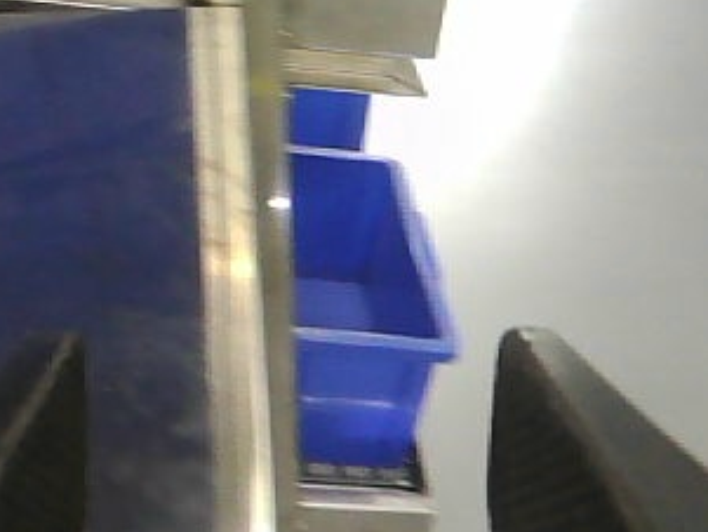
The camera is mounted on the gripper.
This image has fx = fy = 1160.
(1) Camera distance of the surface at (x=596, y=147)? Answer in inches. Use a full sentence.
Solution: From the lens, the surface at (x=596, y=147) is about 85.4 inches away.
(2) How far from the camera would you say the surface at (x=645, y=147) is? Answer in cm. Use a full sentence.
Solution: Looking through the camera, the surface at (x=645, y=147) is about 217.3 centimeters away.
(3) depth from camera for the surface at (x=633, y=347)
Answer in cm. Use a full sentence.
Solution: The distance between the lens and the surface at (x=633, y=347) is 172.5 centimeters.
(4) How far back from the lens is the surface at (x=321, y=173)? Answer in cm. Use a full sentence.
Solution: The distance from the camera to the surface at (x=321, y=173) is 146.1 centimeters.
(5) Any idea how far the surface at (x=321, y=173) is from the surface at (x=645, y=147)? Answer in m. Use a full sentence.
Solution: In the real scene, the surface at (x=321, y=173) and the surface at (x=645, y=147) are separated by 0.923 meters, point to point.
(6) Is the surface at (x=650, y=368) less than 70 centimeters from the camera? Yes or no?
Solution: No.
